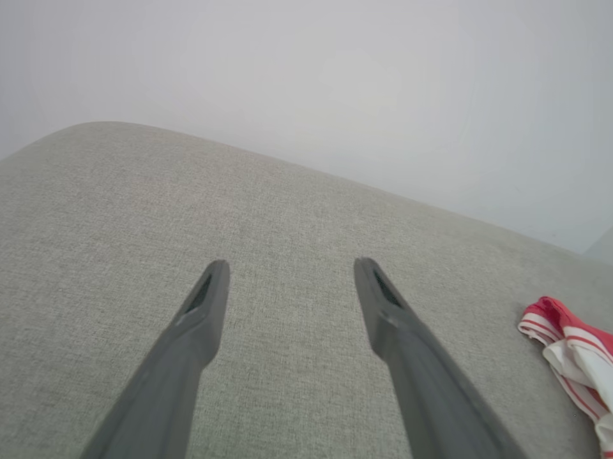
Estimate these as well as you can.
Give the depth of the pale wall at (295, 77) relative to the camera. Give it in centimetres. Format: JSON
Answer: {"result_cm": 50.4}
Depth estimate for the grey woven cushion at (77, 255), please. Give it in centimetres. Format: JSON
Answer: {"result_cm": 21.7}
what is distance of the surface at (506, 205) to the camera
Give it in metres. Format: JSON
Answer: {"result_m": 0.663}
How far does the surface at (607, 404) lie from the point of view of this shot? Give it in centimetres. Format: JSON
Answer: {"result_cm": 20.6}
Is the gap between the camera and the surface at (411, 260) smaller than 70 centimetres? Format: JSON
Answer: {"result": true}
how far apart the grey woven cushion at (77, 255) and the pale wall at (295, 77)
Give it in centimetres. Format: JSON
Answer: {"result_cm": 42.1}
